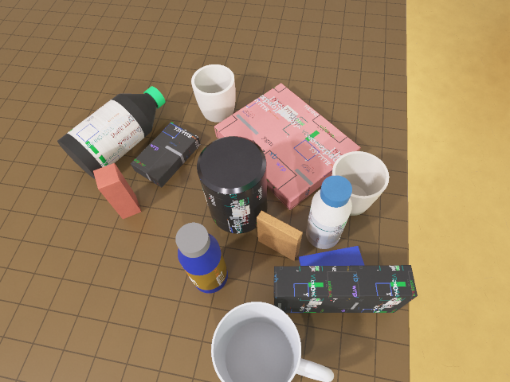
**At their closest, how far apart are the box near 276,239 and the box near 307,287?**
30 mm

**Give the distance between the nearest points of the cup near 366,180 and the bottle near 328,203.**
9 mm

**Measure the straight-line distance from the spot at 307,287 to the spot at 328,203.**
84 mm

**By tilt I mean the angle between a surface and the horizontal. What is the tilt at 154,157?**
0 degrees

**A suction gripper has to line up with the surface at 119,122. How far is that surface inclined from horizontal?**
37 degrees

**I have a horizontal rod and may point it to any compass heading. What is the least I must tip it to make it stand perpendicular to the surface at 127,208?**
0 degrees

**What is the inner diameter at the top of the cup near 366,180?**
59 mm

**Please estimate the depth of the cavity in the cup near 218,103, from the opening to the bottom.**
60 mm

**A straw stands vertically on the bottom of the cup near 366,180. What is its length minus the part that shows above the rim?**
59 mm

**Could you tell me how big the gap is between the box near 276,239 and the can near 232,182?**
11 mm

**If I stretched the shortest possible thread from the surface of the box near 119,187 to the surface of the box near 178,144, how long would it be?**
28 mm

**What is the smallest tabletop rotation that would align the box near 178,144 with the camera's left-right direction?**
56 degrees

